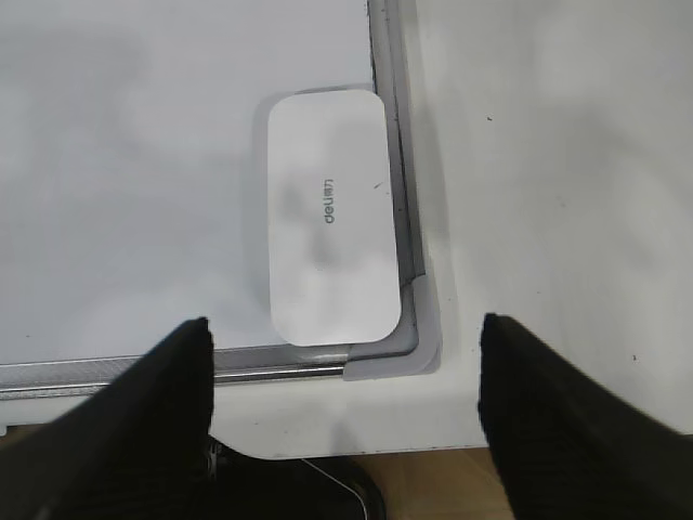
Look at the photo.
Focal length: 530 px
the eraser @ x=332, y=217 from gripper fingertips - 13.5 cm
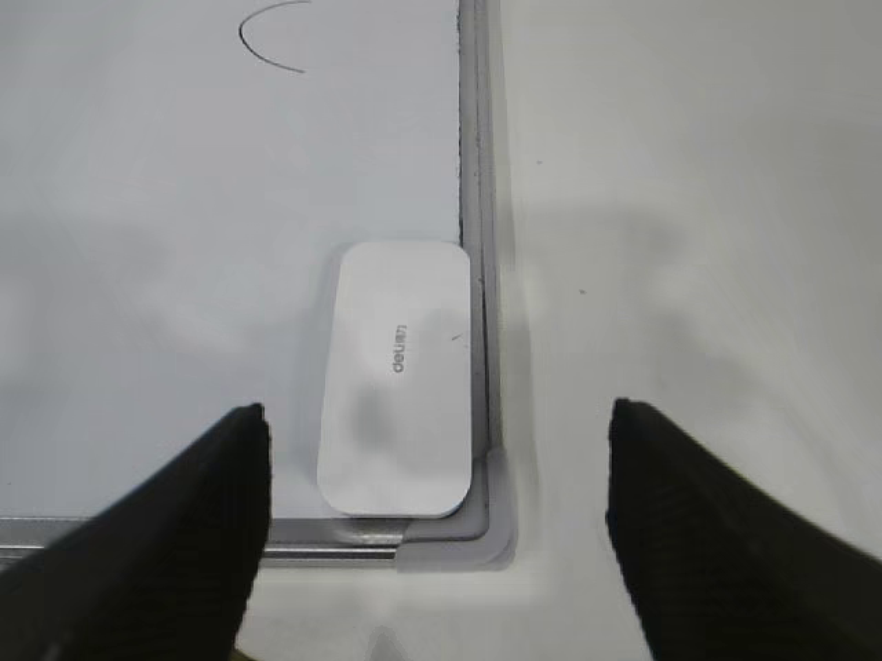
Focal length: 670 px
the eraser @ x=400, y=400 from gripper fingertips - 15.4 cm
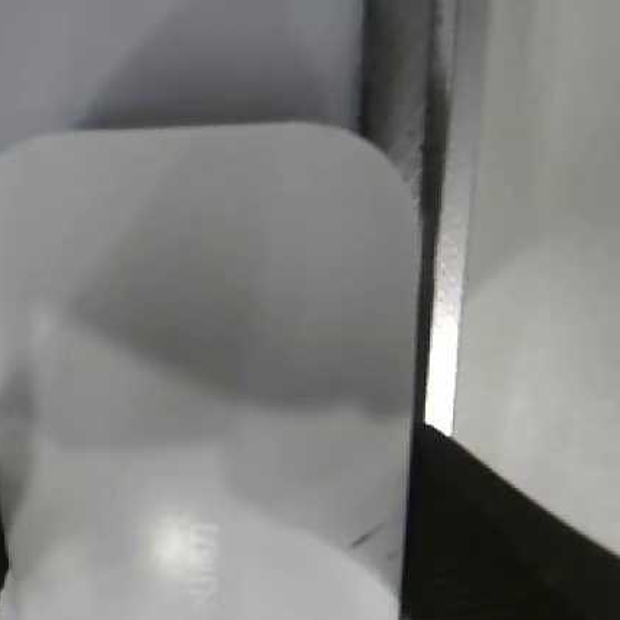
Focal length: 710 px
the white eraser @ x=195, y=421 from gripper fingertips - 2.1 cm
